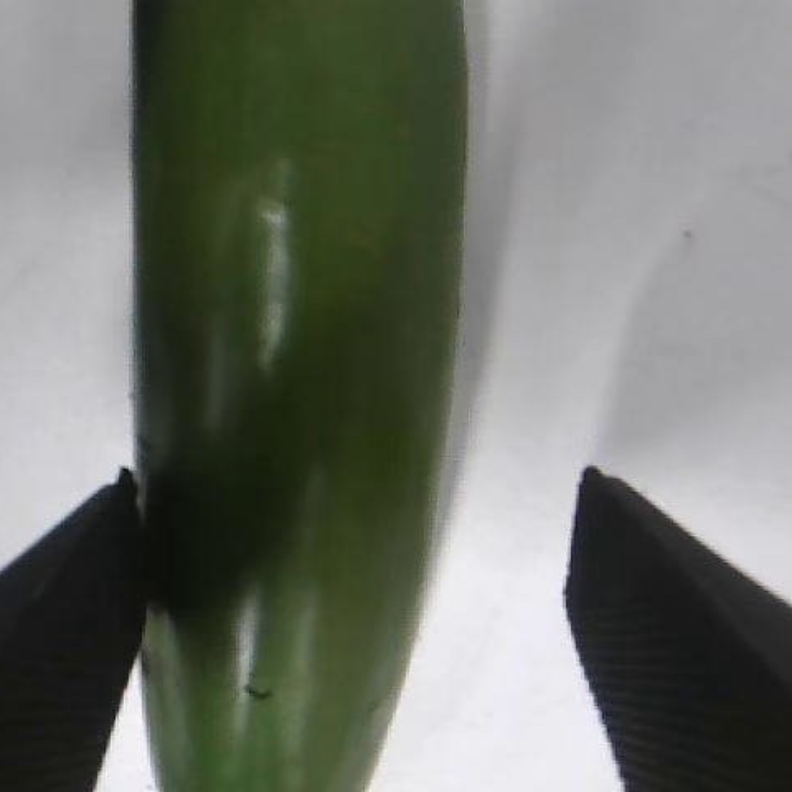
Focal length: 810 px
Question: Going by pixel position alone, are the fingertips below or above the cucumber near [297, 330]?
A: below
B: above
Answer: A: below

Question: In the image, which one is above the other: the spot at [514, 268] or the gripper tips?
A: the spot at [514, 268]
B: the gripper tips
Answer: A: the spot at [514, 268]

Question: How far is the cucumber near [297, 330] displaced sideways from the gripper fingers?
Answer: Left by 7 millimeters.

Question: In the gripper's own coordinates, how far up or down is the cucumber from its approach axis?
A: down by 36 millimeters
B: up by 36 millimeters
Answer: B: up by 36 millimeters

